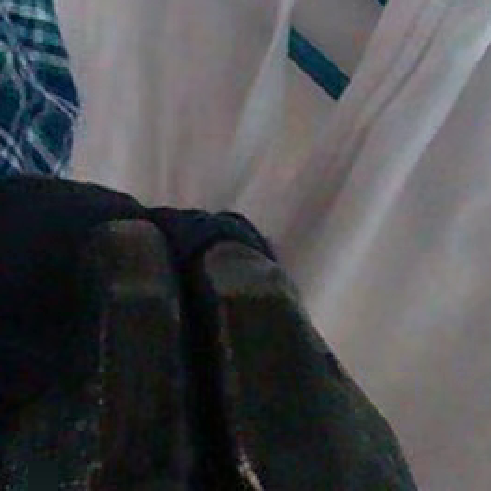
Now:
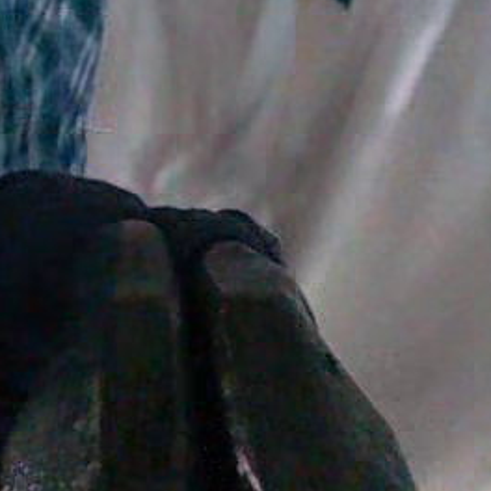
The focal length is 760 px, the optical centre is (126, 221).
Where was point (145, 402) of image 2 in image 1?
on the gripper
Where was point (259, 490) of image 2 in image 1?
on the gripper
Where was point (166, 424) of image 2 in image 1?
on the gripper
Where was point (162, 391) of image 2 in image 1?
on the gripper
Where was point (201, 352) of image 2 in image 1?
on the gripper
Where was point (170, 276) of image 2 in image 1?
on the gripper
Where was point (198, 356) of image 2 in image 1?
on the gripper
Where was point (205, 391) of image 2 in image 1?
on the gripper
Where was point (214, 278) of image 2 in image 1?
on the gripper
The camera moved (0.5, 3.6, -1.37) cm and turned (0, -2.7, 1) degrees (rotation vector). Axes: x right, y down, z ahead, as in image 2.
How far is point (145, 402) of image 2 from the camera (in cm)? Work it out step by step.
In image 1: it moves with the camera, so can't triangulate
Depth: about 6.2 cm
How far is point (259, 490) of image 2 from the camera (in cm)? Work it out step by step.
In image 1: it moves with the camera, so can't triangulate
Depth: about 5.7 cm
